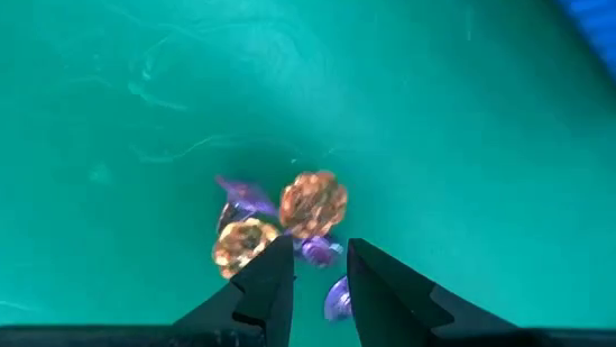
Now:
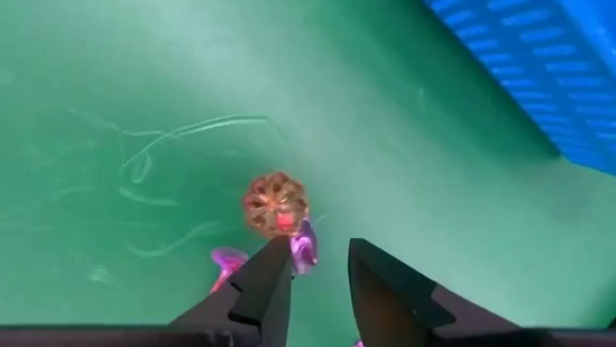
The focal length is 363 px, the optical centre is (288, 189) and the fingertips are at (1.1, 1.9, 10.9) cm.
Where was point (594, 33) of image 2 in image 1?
out of view
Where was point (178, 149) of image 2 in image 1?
[195, 48]
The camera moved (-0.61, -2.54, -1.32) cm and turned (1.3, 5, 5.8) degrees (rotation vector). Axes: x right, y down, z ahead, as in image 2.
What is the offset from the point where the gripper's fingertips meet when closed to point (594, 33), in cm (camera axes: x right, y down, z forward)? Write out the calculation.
In image 1: out of view, so can't triangulate
Estimated depth ≈ 9.9 cm
Right of the camera ≈ 8.5 cm
Down from the camera ≈ -4.3 cm
Offset = (right, down, depth) - fingertips = (8.5, -4.3, 9.9) - (1.1, 1.9, 10.9) = (7.4, -6.2, -1.0) cm
Would closing now pinch that exact spot? no
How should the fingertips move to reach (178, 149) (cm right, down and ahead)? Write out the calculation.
In image 1: (195, 48)
Lens distortion: small
Without the rotation = (195, 48) rotated by (-1.3, -5, -5.8) degrees = (148, 65)
Shift in y = 65 - 149 = -84 px
Pixels from centre = 65 - 189 = -124 px
Depth = (focal length · move down - pixels from centre · move ahead) / shift = (363 · (-2.54) - (-124) · (-1.32)) / (-84) = (-922.02 - 163.68) / (-84) = -1085.7 / (-84) = 12.9 cm
Right of the camera = (x - centre x) · depth / focal length = (178 - 288) · 12.9 / 363 = -3.9 cm
Down from the camera = (y - centre y) · depth / focal length = (149 - 189) · 12.9 / 363 = -1.4 cm
Offset = (right, down, depth) - fingertips = (-3.9, -1.4, 12.9) - (1.1, 1.9, 10.9) = (-5.0, -3.3, 2.0) cm
Would closing now pinch that exact spot? no
